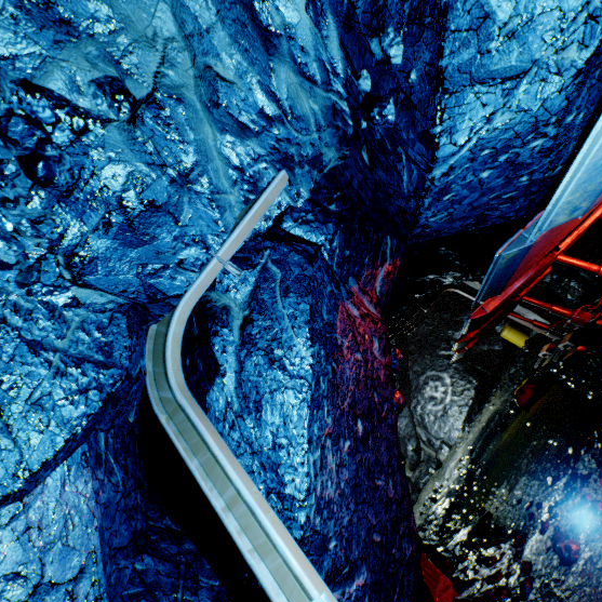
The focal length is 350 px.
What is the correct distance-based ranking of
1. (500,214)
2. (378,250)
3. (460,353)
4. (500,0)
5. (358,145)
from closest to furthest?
1. (500,0)
2. (358,145)
3. (500,214)
4. (378,250)
5. (460,353)

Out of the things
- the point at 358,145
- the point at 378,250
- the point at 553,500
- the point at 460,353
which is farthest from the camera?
the point at 460,353

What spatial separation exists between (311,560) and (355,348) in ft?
4.64

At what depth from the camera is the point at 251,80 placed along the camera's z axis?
1866 millimetres

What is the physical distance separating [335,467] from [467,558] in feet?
18.8

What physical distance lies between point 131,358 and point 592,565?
4837mm

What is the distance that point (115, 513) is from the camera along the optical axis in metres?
1.91

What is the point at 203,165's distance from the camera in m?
2.03

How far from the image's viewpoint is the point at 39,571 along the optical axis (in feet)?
5.06

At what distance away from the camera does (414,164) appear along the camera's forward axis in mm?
1876

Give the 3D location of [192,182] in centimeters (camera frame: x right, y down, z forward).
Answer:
(-65, -72, 205)

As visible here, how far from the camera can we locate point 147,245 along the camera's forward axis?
203cm

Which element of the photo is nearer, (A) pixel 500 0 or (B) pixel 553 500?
(A) pixel 500 0

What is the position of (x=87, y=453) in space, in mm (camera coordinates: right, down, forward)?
(-1105, 782, 1836)

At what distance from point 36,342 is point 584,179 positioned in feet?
10.3

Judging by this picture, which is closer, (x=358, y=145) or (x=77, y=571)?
(x=77, y=571)

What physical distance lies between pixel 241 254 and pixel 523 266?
3675 mm

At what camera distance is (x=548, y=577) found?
415cm

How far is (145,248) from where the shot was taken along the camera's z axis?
2.03m

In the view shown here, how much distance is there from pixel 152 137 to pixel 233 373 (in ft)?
4.83

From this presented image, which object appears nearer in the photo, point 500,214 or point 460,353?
point 500,214

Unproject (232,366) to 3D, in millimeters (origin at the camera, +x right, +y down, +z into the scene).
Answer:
(-447, 427, 2300)

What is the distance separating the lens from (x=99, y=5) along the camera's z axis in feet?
4.83
